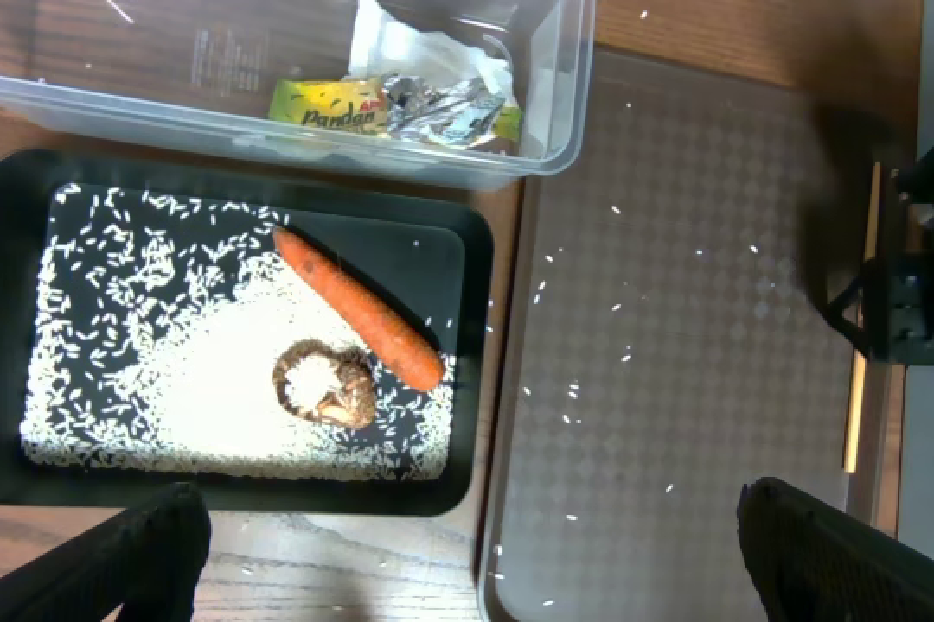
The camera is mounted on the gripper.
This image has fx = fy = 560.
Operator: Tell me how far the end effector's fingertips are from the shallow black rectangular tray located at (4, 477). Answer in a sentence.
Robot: The distance separating the shallow black rectangular tray located at (4, 477) from the fingertips is 35.1 cm.
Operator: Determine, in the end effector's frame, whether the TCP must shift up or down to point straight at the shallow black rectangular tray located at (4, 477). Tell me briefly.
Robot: The gripper should go down.
